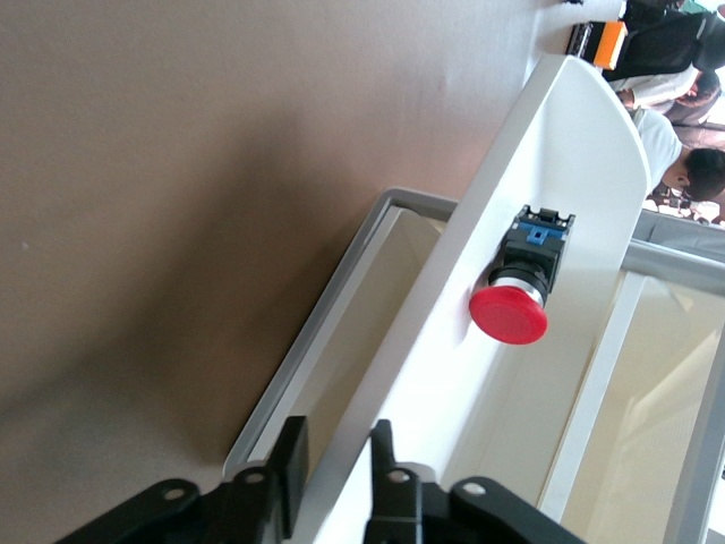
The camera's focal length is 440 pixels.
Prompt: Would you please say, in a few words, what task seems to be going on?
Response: Possibly picking an item from a bin

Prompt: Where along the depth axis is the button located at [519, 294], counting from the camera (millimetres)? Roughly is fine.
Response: Looks like 208 mm.

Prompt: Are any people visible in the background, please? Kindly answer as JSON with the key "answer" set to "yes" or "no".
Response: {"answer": "yes"}

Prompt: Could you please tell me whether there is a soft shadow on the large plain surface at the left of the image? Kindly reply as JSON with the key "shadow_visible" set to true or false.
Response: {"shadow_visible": true}

